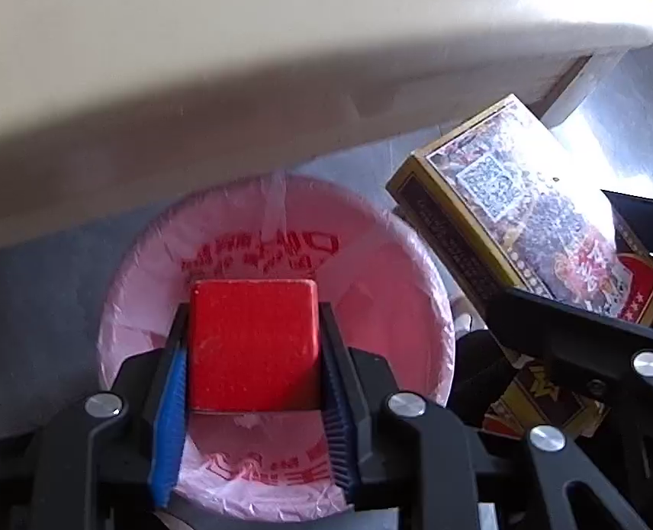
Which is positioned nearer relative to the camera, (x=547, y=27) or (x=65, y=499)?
(x=65, y=499)

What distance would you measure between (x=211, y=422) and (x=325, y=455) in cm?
11.7

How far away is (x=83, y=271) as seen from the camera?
572 millimetres

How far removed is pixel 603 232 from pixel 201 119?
0.491ft

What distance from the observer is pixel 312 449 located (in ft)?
1.317

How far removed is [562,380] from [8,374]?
24.79 inches

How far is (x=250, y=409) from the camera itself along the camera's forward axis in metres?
0.096

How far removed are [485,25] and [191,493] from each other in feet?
1.061

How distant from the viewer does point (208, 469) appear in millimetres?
328

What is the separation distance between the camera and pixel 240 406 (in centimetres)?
9.6

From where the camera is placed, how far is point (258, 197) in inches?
14.40

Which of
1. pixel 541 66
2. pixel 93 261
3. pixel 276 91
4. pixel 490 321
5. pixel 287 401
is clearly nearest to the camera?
pixel 287 401

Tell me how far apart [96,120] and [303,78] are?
0.082 metres

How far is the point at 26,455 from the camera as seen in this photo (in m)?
0.065

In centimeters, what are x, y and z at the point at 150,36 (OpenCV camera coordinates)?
(-6.6, -8.7, 15.5)

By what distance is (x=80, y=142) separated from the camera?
0.149 m

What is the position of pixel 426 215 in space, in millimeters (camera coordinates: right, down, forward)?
(28, -13, 129)

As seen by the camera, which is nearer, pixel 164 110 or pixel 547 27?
pixel 164 110

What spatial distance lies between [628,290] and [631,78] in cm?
124.8

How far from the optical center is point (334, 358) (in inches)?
3.90

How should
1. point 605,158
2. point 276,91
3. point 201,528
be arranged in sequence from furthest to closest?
point 605,158 > point 201,528 > point 276,91

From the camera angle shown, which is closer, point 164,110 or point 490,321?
point 490,321

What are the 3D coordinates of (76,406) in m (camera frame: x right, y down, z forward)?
(-0.043, 0.027, 0.073)
